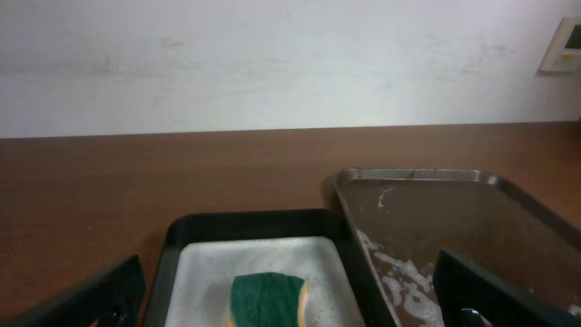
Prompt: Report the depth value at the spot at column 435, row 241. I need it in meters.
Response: 0.365m

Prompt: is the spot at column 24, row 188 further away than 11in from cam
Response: yep

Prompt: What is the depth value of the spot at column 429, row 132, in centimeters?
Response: 70.1cm

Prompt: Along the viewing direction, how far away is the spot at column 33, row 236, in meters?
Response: 0.327m

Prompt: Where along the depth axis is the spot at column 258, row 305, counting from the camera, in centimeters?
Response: 23.7cm

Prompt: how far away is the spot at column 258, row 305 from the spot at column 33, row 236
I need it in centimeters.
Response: 28.0cm

